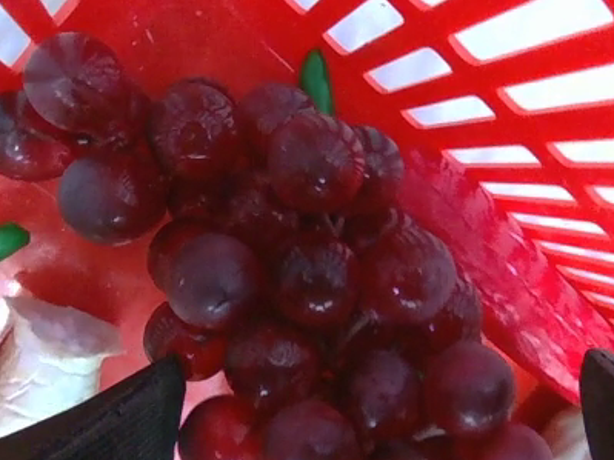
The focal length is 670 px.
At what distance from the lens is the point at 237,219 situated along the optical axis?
0.152 m

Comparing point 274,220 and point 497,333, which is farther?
point 497,333

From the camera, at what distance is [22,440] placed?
9.8cm

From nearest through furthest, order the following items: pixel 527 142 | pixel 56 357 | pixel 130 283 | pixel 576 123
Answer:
pixel 576 123
pixel 527 142
pixel 56 357
pixel 130 283

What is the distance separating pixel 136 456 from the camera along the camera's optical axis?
4.56 inches

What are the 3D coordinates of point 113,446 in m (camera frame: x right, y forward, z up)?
(-0.030, 0.107, -0.034)

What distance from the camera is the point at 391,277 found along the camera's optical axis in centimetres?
14.2

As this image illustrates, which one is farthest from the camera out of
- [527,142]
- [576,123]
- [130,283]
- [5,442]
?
[130,283]

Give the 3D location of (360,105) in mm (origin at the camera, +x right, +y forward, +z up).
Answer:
(15, 180, 33)

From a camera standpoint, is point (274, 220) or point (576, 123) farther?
point (274, 220)

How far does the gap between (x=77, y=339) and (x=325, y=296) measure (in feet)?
0.225

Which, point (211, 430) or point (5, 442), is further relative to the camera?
point (211, 430)

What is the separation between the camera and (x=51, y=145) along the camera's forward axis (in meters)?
0.155

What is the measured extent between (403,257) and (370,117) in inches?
2.05

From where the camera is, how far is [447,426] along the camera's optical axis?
5.57 inches

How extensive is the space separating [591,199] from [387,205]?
4.7 centimetres

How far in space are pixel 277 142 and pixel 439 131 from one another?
0.156 feet

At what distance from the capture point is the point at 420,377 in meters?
0.147

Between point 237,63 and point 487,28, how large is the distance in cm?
8.2

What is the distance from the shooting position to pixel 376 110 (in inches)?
7.00

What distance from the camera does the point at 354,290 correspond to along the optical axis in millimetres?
145

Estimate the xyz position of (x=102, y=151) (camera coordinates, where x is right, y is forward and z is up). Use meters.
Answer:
(-0.044, 0.154, 0.017)
